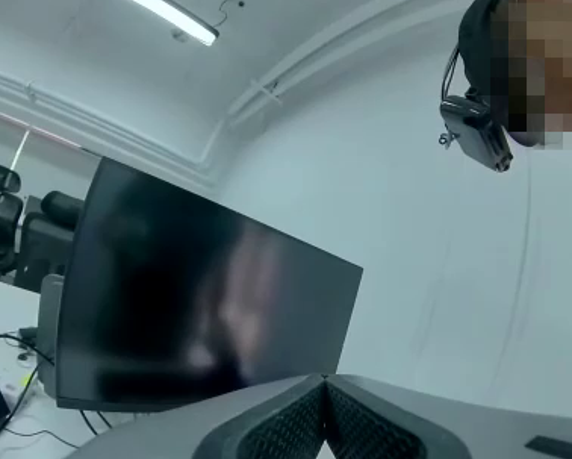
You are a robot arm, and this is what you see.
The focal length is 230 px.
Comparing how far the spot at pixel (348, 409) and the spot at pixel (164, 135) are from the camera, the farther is the spot at pixel (164, 135).
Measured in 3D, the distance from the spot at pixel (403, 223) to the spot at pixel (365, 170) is 0.44 m.
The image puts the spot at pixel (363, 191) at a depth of 1.20 m.
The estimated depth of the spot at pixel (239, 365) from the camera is 0.35 m.
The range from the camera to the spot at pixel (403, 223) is 0.94 m.
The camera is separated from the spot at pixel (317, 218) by 1.41 m.
